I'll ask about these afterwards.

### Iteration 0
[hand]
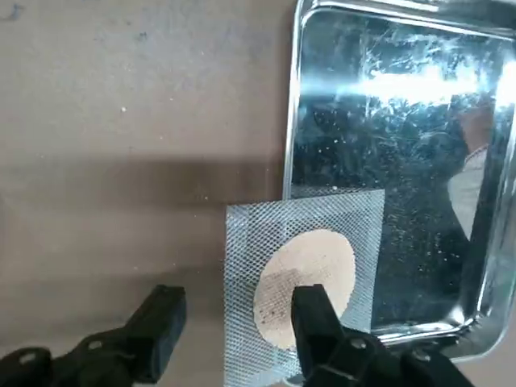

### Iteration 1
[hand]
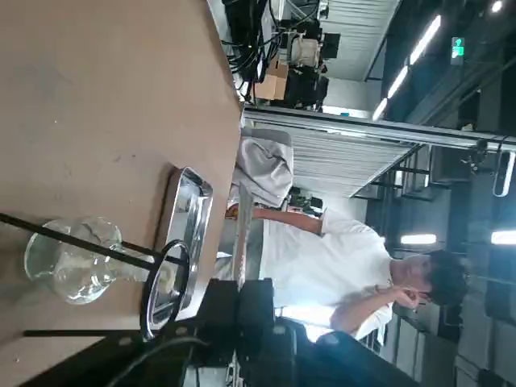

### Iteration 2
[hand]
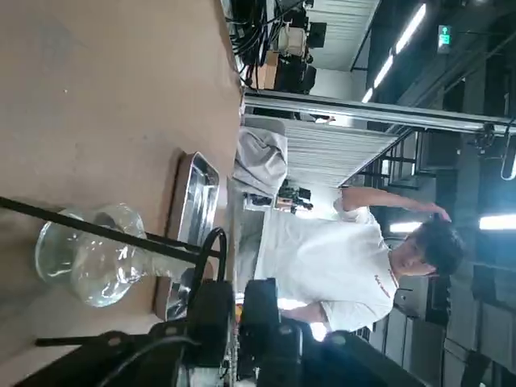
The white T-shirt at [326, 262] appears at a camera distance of 127.8 cm.
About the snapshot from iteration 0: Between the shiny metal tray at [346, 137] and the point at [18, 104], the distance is 18.8 cm.
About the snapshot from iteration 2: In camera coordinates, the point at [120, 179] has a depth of 31.6 cm.
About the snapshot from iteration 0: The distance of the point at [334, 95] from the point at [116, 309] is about 19.3 cm.
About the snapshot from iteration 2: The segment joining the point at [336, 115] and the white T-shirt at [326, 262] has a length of 63.3 cm.
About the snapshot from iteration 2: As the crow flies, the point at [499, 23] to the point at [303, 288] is 437.9 cm.
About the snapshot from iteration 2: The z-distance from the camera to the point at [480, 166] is 384.9 cm.
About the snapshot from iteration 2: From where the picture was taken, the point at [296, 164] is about 614.7 cm away.
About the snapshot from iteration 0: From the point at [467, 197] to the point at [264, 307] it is 18.3 cm.
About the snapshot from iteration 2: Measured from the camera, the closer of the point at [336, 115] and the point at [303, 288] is the point at [336, 115].
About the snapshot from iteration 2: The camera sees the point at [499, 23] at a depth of 370.4 cm.
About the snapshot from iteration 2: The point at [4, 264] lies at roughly 19.4 cm from the camera.
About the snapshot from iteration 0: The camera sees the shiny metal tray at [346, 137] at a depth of 20.7 cm.
